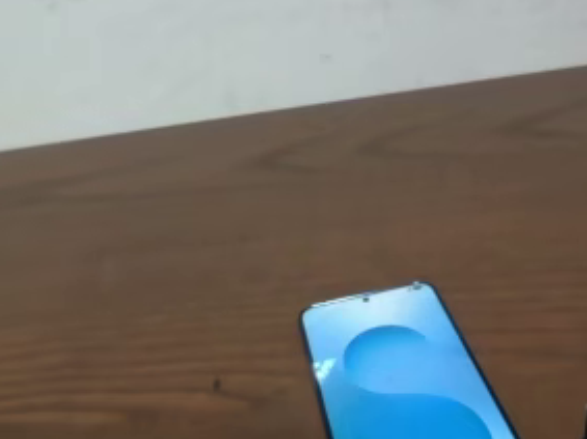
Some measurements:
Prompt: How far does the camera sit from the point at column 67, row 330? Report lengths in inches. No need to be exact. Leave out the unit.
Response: 15

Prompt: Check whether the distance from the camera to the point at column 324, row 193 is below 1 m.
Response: yes

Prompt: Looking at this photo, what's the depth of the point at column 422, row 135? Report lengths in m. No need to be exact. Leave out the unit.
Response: 0.54

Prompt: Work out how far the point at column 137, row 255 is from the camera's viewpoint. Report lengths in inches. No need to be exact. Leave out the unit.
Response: 18

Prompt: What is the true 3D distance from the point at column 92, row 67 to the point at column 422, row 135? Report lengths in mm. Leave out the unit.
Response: 295

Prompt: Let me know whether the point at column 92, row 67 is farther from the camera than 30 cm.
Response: yes

